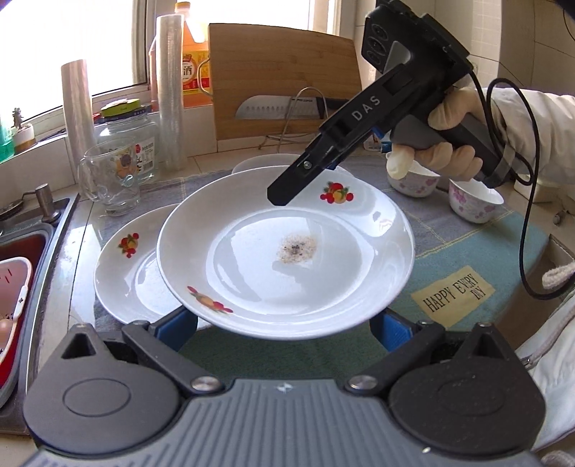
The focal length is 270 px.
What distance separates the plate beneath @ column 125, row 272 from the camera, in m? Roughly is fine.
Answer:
0.23 m.
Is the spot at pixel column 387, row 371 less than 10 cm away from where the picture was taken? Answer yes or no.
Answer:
yes
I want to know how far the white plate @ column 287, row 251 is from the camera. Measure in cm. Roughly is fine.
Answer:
Approximately 20 cm.
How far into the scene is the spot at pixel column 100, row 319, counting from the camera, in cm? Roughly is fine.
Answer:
It's 19 cm away.
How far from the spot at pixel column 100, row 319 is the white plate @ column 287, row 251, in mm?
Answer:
Best guess: 176 mm.
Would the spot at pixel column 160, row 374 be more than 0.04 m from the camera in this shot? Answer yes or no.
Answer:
yes
